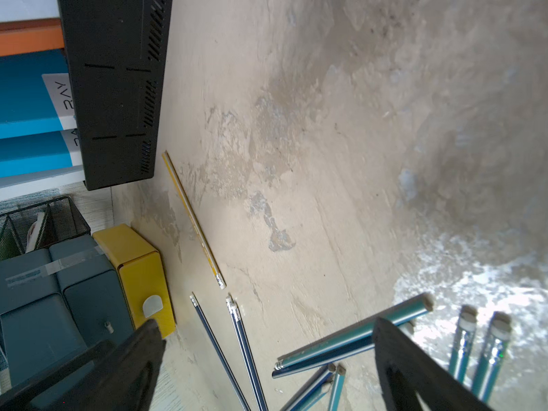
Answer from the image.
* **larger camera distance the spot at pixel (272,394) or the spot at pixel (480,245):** the spot at pixel (272,394)
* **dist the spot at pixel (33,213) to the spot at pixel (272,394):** 679 mm
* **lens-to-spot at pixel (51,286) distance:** 354 mm
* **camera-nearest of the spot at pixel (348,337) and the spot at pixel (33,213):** the spot at pixel (348,337)
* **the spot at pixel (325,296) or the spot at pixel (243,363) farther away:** the spot at pixel (243,363)
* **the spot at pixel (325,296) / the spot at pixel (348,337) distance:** 31 mm
